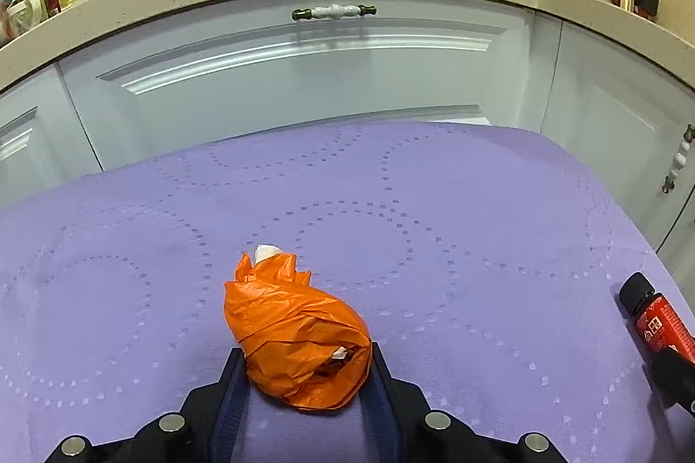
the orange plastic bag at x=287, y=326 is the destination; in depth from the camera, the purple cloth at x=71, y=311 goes closer
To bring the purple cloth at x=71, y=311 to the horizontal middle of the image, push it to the right.
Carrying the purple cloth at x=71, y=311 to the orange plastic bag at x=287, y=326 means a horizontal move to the right in the frame.
